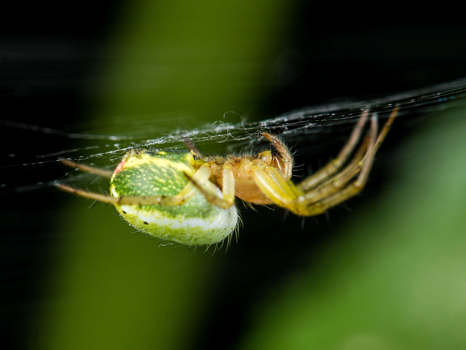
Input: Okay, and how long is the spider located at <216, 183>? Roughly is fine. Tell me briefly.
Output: It comes to about 12 millimetres.
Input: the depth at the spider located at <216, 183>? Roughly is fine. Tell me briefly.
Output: Approximately 17 millimetres.
